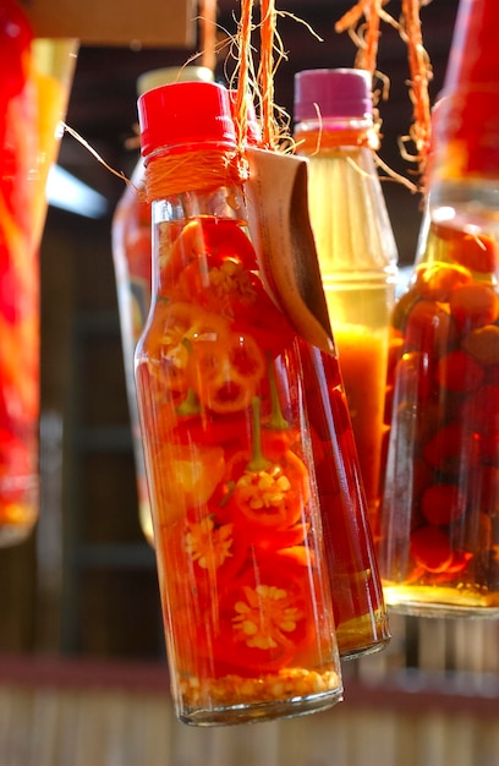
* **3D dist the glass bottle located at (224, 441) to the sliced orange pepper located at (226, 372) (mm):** 19
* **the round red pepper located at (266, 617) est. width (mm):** 29
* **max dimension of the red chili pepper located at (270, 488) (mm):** 37
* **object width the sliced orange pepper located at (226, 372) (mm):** 22
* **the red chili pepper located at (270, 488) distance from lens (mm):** 490
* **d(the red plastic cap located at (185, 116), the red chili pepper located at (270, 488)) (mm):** 108
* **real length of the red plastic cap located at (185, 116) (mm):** 26
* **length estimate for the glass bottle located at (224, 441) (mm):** 183
